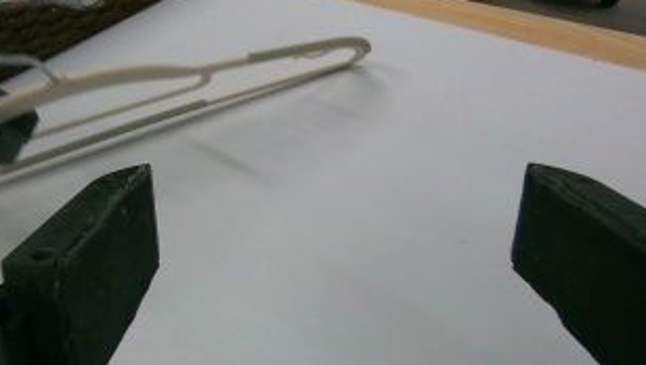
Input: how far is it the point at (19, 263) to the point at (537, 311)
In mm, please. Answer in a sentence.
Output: The distance from the point at (19, 263) to the point at (537, 311) is 221mm.
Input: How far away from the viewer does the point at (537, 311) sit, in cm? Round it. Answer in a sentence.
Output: Seen from the camera, the point at (537, 311) lies at a depth of 22cm.
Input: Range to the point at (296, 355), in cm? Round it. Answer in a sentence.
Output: The camera is separated from the point at (296, 355) by 21cm.
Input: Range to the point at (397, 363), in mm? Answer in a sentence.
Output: The point at (397, 363) has a depth from the camera of 210mm.
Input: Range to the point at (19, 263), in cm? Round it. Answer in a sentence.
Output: The camera sees the point at (19, 263) at a depth of 6cm.
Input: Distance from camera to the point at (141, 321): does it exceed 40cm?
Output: no
